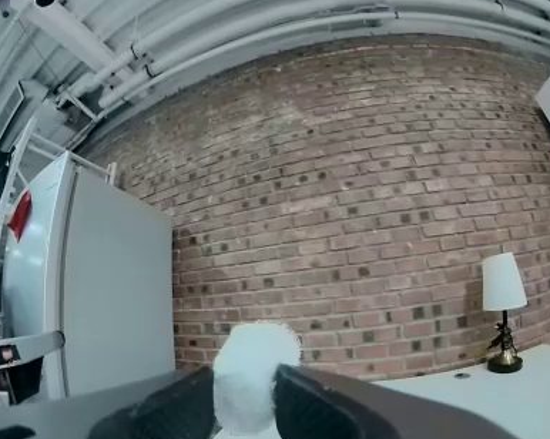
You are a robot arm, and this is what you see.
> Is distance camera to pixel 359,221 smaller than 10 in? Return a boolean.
false
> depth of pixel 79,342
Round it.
14 in
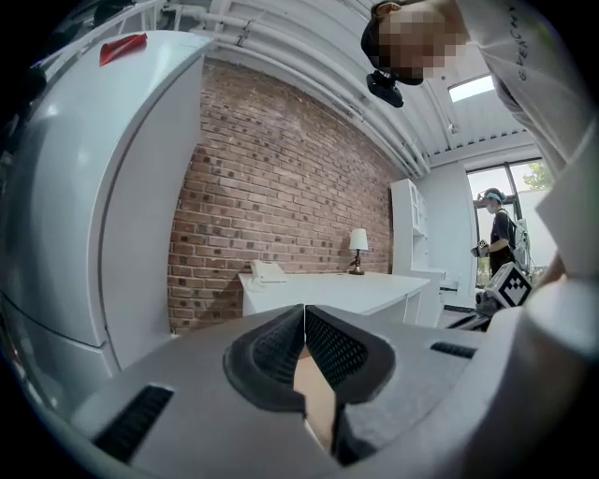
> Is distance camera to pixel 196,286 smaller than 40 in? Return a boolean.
true
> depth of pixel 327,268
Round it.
43 in
